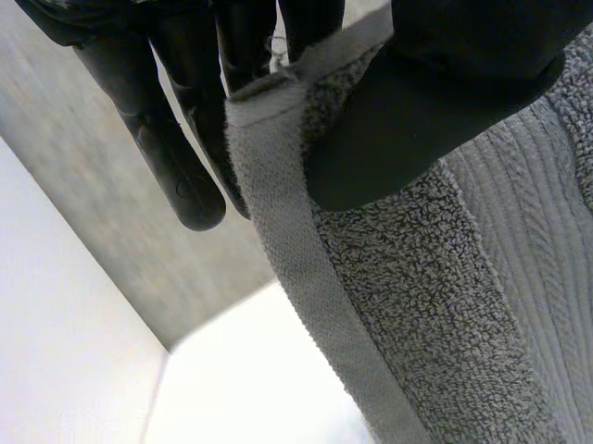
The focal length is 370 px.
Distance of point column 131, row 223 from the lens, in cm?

67.6 cm

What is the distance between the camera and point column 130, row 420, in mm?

502 mm

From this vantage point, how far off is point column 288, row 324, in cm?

56.3 cm

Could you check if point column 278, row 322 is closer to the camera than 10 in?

no

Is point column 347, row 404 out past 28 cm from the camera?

yes

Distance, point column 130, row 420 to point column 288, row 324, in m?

0.257 m

